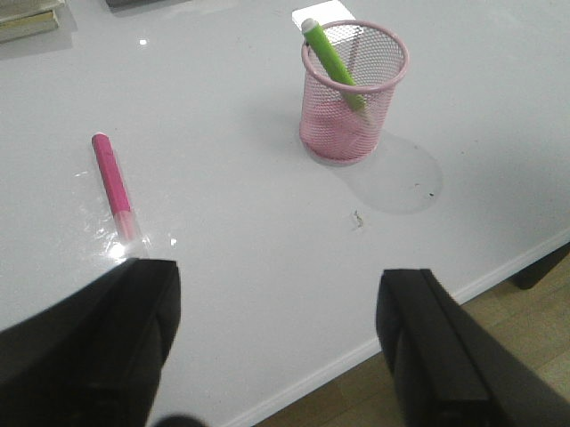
**Give the depth of pixel (x=316, y=298) relative to the camera.**
Pixel (x=316, y=298) appears at a camera distance of 350 mm.

**Work out how far pixel (x=546, y=185) is from the camera's viewpoint.**
In this image, the depth of pixel (x=546, y=185) is roughly 418 mm.

**Calculate the distance from pixel (x=262, y=196) to pixel (x=316, y=298).**
A string stretched from pixel (x=262, y=196) to pixel (x=316, y=298) would measure 107 mm.

